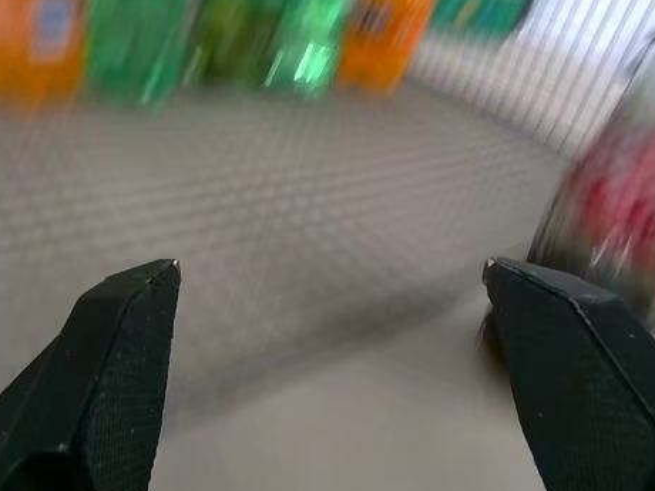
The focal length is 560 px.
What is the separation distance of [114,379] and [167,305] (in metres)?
0.028

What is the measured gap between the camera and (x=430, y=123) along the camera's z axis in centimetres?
40.8

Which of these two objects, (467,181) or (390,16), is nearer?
(467,181)

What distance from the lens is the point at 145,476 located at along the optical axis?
7.7cm

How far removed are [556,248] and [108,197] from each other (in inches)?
6.99

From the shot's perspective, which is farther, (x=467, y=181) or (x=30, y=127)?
(x=467, y=181)

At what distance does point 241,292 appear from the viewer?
0.208 meters

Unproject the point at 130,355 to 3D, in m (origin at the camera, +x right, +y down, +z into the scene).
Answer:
(-0.026, 0.014, 0.072)

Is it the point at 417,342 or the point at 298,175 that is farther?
the point at 298,175

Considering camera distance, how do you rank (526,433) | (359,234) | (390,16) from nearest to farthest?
(526,433) → (359,234) → (390,16)

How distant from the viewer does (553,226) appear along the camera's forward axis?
0.686ft

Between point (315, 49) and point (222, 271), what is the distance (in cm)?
25.5

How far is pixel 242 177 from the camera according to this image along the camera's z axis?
0.905ft

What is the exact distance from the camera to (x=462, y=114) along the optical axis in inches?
17.42

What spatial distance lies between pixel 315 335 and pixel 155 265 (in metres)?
0.113

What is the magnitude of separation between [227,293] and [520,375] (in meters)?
0.133

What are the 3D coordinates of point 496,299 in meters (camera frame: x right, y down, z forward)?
(0.030, 0.009, 0.102)

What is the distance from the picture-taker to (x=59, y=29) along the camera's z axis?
0.291 metres

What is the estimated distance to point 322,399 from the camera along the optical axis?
17.9 centimetres

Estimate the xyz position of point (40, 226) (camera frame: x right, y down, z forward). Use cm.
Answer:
(-10.9, -0.7, 20.6)

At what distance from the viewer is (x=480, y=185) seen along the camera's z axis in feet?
1.112

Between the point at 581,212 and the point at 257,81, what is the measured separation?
256 millimetres

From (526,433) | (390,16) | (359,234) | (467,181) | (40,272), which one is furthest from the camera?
(390,16)
